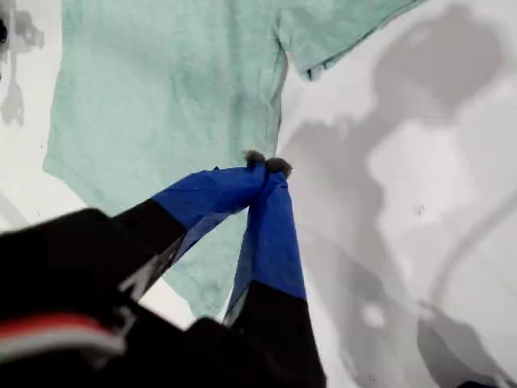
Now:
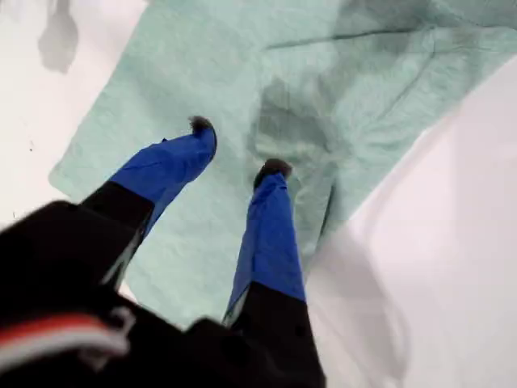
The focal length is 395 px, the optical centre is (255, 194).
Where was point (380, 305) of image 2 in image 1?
[342, 151]
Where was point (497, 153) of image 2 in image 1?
out of view
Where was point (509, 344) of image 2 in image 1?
[492, 133]
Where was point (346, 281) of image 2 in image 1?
[305, 141]
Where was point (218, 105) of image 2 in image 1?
[164, 29]
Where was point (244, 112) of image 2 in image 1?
[184, 24]
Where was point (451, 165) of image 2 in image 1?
out of view
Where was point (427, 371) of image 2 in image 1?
[413, 206]
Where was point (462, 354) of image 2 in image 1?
[443, 168]
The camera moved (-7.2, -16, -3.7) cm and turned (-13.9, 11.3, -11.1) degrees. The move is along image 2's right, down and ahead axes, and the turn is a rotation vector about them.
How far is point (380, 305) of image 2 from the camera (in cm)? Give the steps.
In image 1: (342, 151)
Lens distortion: small
Without the rotation = (342, 151) rotated by (13.9, -11.3, 11.1) degrees = (282, 63)
Disparity in y = 63 - 305 = -242 px
Pixels from centre = 63 - 194 = -131 px
Depth = (focal length * move down - pixels from centre * move ahead) / disparity = (395 * (-16) - (-131) * (-3.7)) / (-242) = (-6320 - 484.7) / (-242) = -6804.7 / (-242) = 28.1 cm
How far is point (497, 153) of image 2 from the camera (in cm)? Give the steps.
In image 1: out of view, so can't triangulate
Depth ≈ 24.2 cm
